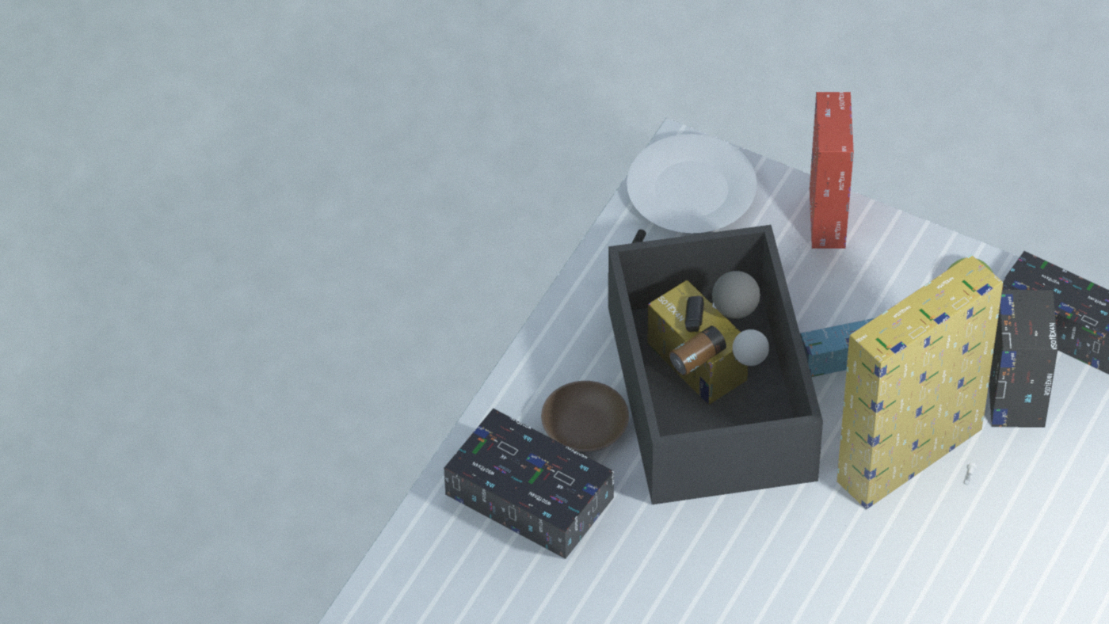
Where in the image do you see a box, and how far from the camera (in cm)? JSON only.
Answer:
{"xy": [917, 381], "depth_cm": 401.8}

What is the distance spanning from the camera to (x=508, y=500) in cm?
409.7

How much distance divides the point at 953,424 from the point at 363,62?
1595mm

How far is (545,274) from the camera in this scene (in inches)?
204.43

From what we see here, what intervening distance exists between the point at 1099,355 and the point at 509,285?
3.866 ft

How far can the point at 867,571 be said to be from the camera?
4097mm

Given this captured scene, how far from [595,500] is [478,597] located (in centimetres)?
17.8

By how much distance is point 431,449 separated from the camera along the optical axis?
4998 millimetres

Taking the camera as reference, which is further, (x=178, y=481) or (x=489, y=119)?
(x=489, y=119)

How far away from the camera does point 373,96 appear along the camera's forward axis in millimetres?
5414

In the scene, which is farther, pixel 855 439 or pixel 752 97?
pixel 752 97

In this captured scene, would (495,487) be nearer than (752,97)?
Yes

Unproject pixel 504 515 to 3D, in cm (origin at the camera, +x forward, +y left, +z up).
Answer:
(412.3, 5.9, -23.7)

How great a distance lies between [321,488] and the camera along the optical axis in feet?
16.265

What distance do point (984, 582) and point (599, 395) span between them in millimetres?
517

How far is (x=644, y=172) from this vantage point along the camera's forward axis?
14.643ft

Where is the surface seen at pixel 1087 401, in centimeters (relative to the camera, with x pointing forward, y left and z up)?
(424.6, -64.1, -10.8)

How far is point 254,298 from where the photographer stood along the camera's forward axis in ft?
16.963
